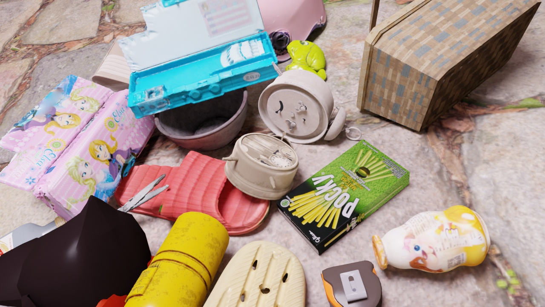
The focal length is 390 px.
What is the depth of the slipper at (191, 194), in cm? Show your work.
Edge pixels: (123, 179), (267, 213)
Real span across the line of sight ≈ 20.3 cm
Span in the image = √((267 − 123)² + (213 − 179)²) = 148 px
Distance = focal length × real span / span in the image = 390 × 20.3 / 148 = 53.5 cm
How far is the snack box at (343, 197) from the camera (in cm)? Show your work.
Edge pixels: (295, 230), (388, 156)
Real span across the line of sight ≈ 14.8 cm
Span in the image = √((388 − 295)² + (230 − 156)²) = 119 px
Distance = focal length × real span / span in the image = 390 × 14.8 / 119 = 48.5 cm
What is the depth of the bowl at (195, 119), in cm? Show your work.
Edge pixels: (155, 124), (247, 96)
Real span across the line of sight ≈ 15.0 cm
Span in the image = √((247 − 155)² + (124 − 96)²) = 96 px
Distance = focal length × real span / span in the image = 390 × 15.0 / 96 = 60.9 cm
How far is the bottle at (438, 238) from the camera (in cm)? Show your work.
Edge pixels: (374, 254), (488, 231)
Real span across the line of sight ≈ 12.0 cm
Span in the image = √((488 − 374)² + (254 − 231)²) = 116 px
Distance = focal length × real span / span in the image = 390 × 12.0 / 116 = 40.3 cm
